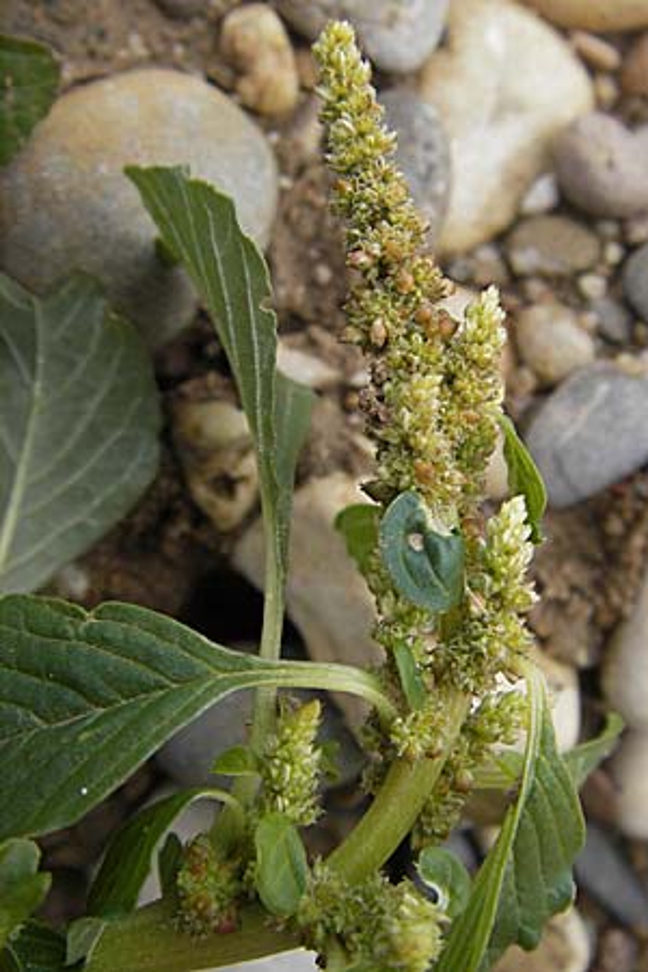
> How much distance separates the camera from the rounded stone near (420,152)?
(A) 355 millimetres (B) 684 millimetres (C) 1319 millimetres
A
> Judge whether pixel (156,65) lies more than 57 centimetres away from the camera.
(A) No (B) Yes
A
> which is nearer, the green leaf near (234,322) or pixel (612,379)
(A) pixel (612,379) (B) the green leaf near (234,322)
B
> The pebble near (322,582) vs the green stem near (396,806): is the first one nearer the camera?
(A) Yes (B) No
B
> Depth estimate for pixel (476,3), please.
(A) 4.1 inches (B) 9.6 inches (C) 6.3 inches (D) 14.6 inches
D
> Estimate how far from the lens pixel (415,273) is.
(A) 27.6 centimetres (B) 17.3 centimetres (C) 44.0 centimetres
A
